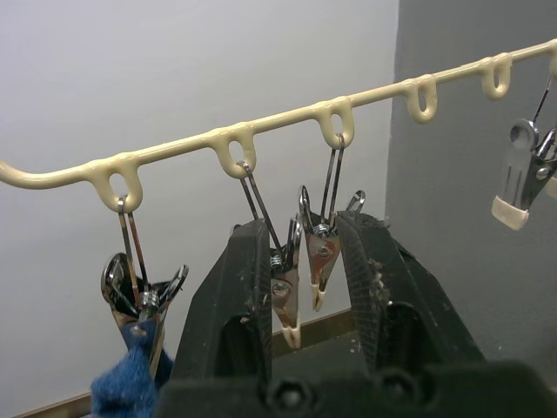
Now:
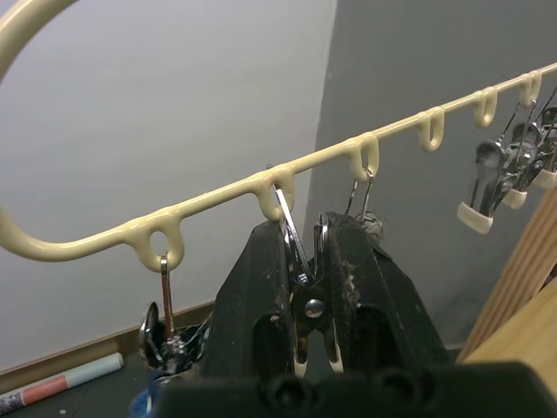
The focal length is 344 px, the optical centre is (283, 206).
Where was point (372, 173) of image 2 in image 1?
moved
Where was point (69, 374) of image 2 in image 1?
hidden
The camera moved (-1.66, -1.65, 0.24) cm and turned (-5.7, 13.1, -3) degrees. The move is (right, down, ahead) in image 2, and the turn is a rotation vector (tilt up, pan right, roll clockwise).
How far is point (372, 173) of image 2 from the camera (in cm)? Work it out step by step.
In image 1: it moved, so can't triangulate
Estimated depth: about 13.4 cm
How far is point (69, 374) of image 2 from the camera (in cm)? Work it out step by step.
In image 1: hidden, so can't triangulate
Estimated depth: about 89.7 cm
